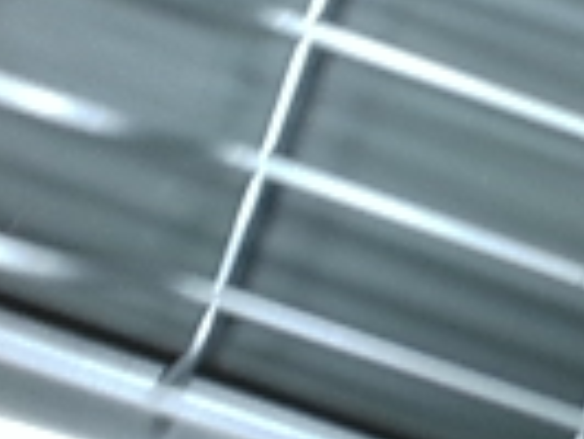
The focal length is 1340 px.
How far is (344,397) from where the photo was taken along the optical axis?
305 mm

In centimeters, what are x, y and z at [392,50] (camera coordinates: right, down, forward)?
(2.1, -3.6, 28.2)

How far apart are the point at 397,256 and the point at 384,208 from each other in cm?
2.2

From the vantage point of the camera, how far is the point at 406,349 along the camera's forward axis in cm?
30.2

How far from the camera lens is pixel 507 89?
0.29 metres

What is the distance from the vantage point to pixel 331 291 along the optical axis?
1.005ft

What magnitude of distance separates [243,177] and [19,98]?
6.0cm

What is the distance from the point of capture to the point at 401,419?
0.30 m

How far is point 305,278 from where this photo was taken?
0.31 metres

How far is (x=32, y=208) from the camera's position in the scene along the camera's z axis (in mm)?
317

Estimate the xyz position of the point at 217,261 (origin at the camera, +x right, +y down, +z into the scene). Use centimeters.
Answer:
(-1.7, 0.9, 30.9)

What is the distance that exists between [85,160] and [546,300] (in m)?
0.11

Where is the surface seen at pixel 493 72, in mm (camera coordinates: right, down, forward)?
(45, -33, 296)

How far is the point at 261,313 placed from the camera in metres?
0.29

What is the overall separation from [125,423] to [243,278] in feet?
0.21

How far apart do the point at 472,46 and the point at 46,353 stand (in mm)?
111

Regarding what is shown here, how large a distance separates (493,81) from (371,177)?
35mm

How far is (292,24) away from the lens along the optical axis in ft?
0.93
